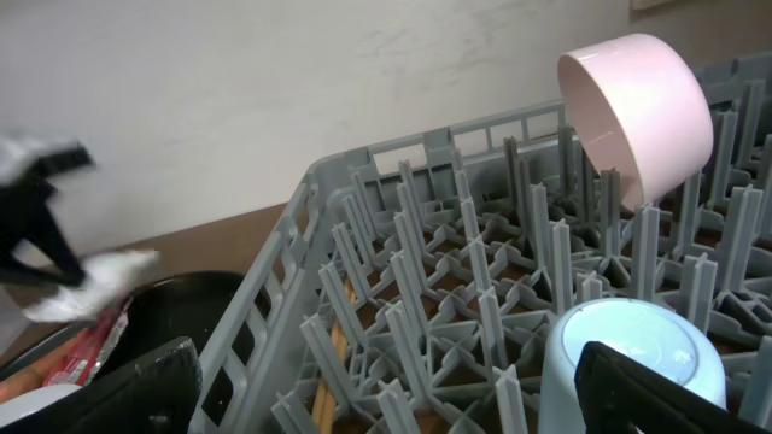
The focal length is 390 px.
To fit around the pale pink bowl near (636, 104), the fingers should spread nine centimetres.
